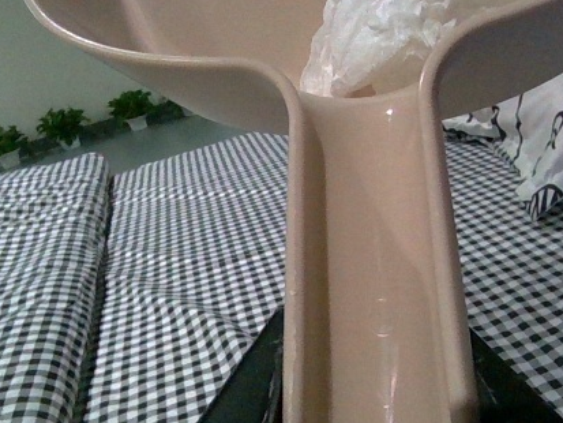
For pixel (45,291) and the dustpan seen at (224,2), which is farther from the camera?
Pixel (45,291).
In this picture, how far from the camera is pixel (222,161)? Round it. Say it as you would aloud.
One hundred thirty-nine centimetres.
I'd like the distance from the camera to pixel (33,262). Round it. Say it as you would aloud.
Ninety-one centimetres.
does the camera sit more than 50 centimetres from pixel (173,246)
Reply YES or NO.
YES.
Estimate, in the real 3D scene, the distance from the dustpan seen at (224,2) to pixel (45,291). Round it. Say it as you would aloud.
Sixty-nine centimetres.
